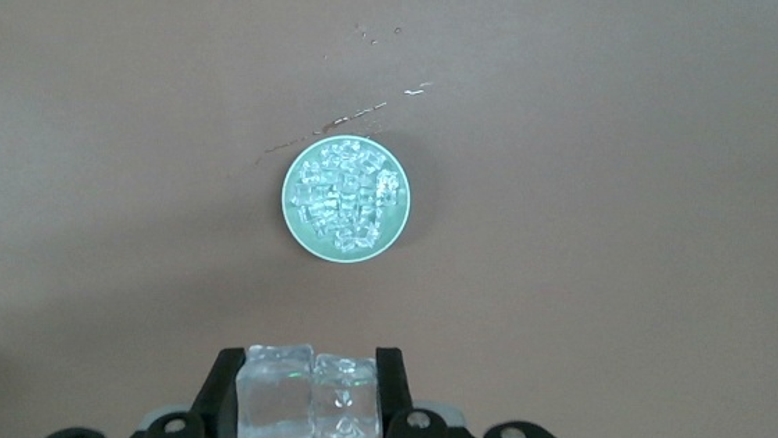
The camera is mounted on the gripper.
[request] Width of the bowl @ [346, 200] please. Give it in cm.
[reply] roughly 13.7 centimetres
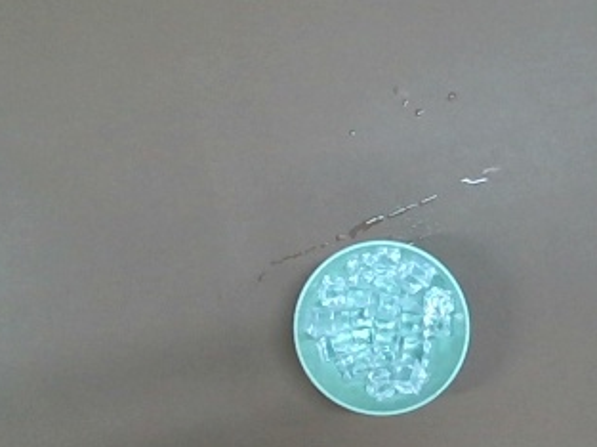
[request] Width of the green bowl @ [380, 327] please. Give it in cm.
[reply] roughly 13.6 centimetres
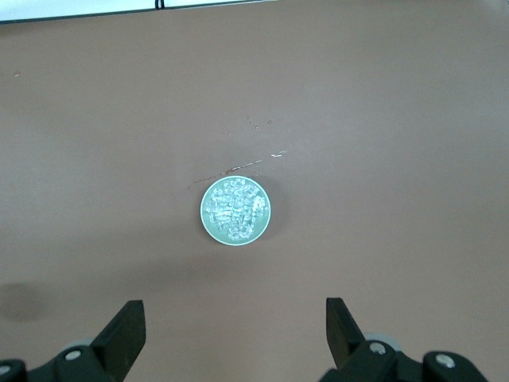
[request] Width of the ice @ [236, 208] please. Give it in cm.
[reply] roughly 10.4 centimetres
